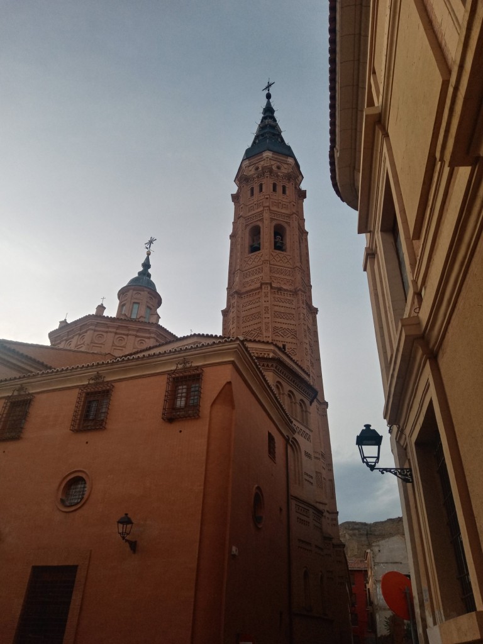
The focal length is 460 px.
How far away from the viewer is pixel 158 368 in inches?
484

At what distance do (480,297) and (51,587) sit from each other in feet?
35.0

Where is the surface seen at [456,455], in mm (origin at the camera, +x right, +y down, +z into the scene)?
(1921, 1192, 4113)

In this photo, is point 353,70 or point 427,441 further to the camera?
point 353,70

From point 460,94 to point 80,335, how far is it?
30.9 m

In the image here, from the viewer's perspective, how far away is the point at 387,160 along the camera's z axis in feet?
19.6

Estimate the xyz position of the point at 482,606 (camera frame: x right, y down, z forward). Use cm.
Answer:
(185, 218, 354)

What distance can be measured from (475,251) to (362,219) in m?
5.03

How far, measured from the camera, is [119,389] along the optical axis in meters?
12.5

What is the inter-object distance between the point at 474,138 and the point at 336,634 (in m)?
20.0

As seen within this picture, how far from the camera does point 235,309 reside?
90.7 ft

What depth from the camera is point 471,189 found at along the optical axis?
10.2 ft

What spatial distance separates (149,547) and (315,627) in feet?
31.6

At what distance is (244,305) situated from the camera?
27734 millimetres

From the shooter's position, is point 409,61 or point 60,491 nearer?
point 409,61

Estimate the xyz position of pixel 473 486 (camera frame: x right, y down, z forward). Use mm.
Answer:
(1918, 1358, 3807)

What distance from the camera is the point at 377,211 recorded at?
740 cm

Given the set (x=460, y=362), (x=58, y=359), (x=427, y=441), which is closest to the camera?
(x=460, y=362)

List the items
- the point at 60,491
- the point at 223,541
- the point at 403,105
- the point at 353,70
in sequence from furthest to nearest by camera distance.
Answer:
the point at 60,491
the point at 223,541
the point at 353,70
the point at 403,105

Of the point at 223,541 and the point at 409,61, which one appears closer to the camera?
the point at 409,61

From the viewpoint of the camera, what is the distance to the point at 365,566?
131ft

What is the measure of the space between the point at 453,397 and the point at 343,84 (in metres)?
5.63

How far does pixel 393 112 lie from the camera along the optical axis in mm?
5492
